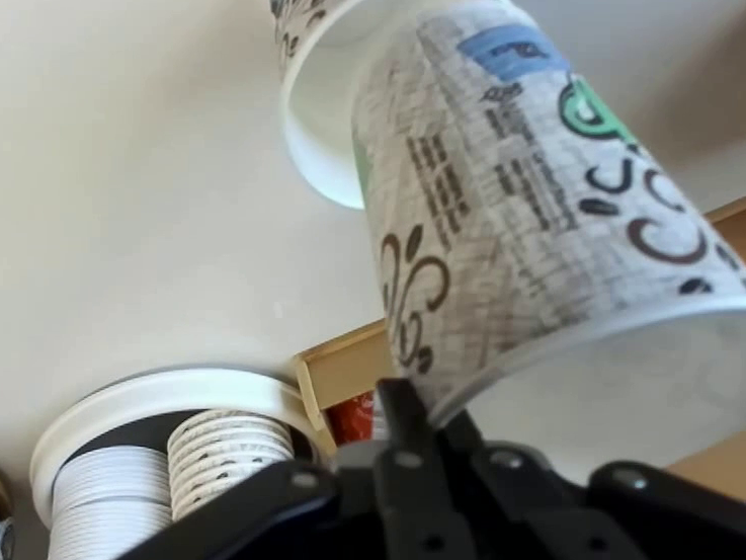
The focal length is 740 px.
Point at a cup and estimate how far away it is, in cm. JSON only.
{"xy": [587, 325], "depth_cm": 12.8}
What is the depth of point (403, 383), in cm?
16.1
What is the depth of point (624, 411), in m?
0.184
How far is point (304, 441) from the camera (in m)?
0.545
